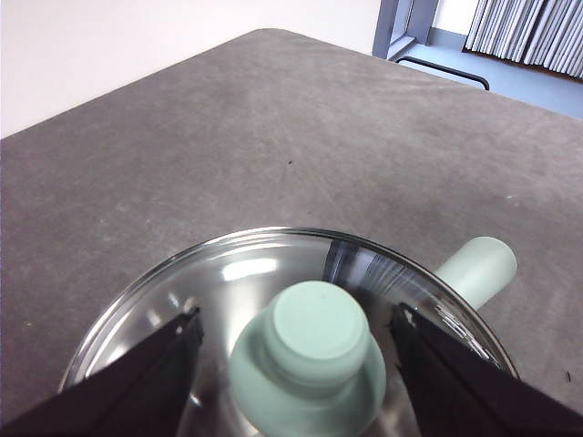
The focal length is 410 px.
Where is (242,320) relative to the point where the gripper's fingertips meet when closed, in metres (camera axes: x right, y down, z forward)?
(-0.026, 0.016, 0.061)

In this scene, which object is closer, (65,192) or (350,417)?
(350,417)

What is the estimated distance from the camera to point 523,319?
0.354 m

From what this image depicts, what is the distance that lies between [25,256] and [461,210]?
1.397ft

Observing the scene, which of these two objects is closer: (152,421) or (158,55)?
(152,421)

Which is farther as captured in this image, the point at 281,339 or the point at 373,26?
the point at 373,26

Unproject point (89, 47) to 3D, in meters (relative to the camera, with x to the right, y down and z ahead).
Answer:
(-0.268, -0.220, 0.534)

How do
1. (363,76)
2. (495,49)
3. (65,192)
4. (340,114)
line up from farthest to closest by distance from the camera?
(495,49)
(363,76)
(340,114)
(65,192)

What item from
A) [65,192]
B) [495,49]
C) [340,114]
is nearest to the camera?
[65,192]

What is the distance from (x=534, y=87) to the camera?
277.3 centimetres

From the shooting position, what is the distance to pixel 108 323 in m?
0.152

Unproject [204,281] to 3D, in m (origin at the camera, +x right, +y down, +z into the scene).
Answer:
(-0.041, 0.028, 0.182)

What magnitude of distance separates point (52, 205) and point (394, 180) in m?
0.363

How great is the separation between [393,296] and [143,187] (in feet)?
1.103

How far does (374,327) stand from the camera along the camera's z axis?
0.180 meters

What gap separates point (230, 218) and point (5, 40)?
314 mm

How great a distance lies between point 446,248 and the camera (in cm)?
40.9

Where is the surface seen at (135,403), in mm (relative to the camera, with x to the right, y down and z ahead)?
(-33, 37, 83)

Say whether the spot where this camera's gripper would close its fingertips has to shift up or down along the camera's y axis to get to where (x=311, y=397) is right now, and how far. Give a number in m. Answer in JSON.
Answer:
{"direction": "down", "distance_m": 0.021}

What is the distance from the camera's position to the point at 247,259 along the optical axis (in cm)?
19.3

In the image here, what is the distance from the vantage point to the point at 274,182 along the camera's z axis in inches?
18.27

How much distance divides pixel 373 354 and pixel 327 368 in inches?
1.10

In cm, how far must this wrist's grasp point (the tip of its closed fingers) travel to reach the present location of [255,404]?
2.9

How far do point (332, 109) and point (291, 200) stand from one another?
0.217 meters

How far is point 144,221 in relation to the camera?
401 mm

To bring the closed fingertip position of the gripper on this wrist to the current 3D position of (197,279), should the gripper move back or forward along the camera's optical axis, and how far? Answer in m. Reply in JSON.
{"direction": "forward", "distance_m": 0.057}

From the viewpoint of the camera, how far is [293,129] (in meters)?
0.551
